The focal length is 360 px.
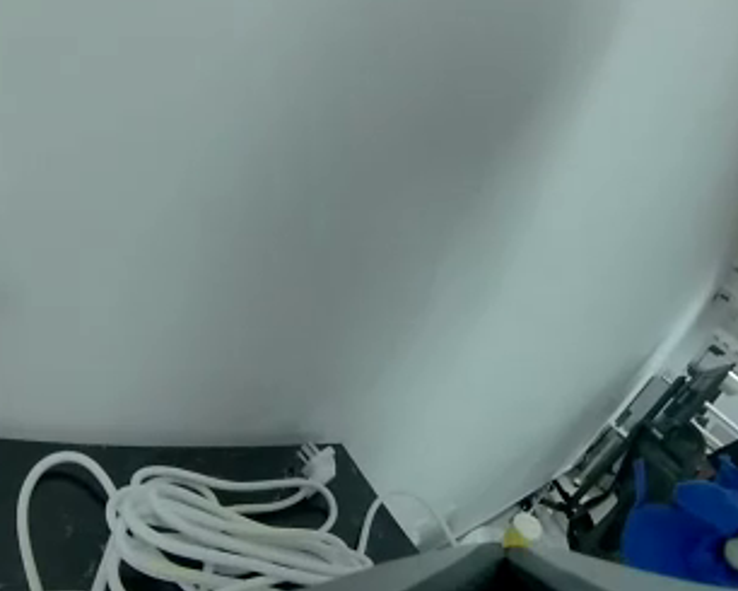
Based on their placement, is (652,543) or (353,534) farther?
(353,534)

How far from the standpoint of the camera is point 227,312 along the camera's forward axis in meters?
0.330

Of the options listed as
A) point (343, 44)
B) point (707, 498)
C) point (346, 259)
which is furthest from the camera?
point (346, 259)

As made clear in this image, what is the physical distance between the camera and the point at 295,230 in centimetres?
32.9

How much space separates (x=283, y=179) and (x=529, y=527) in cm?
116.2

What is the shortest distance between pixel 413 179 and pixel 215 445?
33.4cm

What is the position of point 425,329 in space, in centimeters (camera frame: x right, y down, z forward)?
(7.4, 4.5, 49.2)

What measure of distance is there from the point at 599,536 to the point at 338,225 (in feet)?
7.207

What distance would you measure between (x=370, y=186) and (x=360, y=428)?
0.341 m

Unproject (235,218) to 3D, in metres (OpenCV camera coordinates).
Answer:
(-0.103, -0.060, 0.298)

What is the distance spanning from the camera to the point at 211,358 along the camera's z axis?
1.108 feet

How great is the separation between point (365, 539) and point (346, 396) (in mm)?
183

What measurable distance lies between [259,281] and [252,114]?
131 mm

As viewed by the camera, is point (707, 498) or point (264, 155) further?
point (264, 155)

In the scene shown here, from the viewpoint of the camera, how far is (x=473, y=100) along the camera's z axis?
34.2cm

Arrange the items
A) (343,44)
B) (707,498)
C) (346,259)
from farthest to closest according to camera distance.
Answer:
(346,259), (343,44), (707,498)

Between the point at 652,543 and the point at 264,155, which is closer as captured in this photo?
the point at 652,543

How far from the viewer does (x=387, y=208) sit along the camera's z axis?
1.196 feet

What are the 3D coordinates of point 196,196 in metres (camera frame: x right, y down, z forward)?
(-0.125, -0.072, 0.276)

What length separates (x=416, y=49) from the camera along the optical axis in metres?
0.291

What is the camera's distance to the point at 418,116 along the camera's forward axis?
0.329 metres

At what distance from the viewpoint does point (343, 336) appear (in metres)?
0.416

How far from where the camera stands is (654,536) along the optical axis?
140mm
